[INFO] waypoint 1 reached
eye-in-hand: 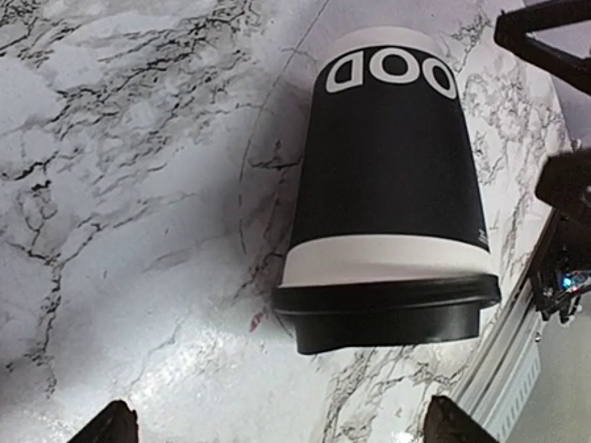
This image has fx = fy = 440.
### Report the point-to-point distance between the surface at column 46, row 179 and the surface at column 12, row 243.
0.024 m

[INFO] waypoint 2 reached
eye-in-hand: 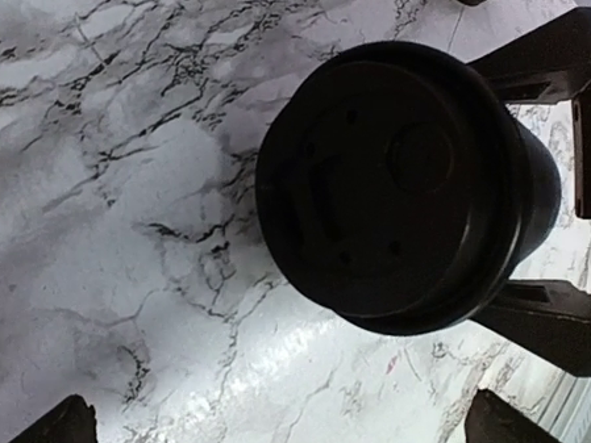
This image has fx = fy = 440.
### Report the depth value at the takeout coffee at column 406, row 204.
0.109 m

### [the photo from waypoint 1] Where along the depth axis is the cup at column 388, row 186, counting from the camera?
0.140 m

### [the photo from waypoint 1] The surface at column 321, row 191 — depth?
0.152 m

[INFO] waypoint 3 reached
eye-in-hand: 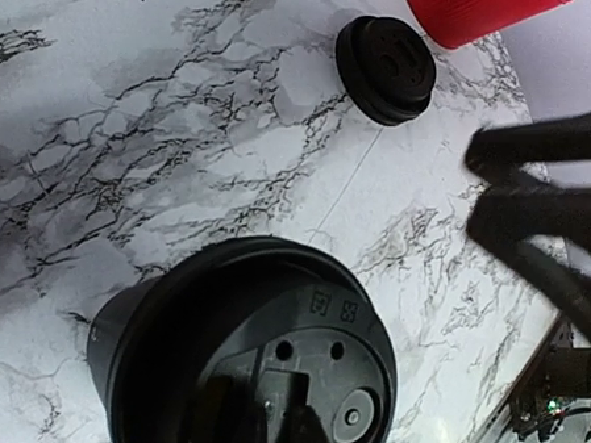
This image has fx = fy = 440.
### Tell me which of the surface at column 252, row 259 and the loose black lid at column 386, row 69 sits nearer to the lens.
the surface at column 252, row 259

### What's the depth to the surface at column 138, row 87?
0.215 m

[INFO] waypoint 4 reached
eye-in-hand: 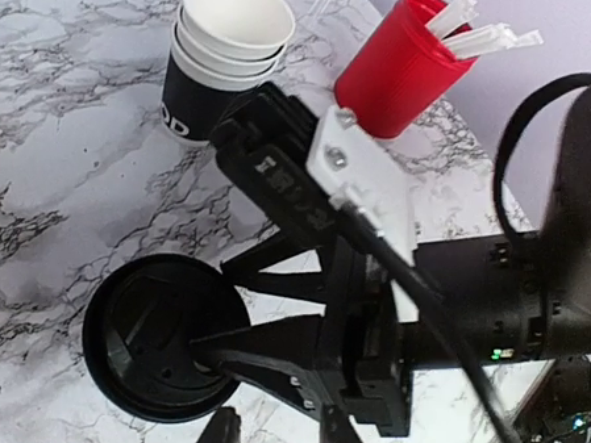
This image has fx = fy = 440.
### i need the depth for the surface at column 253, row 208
0.402 m

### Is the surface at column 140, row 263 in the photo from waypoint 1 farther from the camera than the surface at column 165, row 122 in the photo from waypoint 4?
no

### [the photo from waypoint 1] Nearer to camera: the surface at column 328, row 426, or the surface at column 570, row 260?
the surface at column 328, row 426

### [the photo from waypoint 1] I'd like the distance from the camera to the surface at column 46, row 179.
0.131 m

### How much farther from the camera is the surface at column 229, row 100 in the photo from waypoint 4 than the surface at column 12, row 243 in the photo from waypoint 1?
0.214 m

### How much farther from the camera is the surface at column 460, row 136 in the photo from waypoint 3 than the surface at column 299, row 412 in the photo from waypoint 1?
0.208 m

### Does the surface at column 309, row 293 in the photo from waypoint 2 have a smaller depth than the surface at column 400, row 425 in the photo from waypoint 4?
yes

